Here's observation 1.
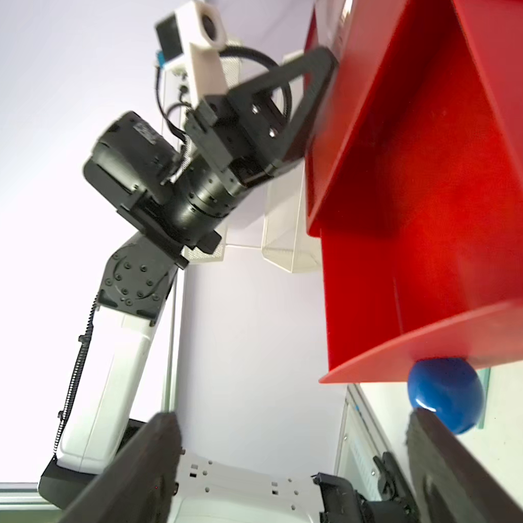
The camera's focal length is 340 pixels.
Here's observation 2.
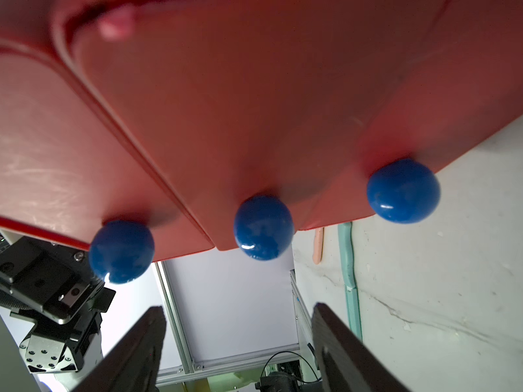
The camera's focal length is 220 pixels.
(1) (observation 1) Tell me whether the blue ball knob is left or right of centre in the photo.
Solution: right
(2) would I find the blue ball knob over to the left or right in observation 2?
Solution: left
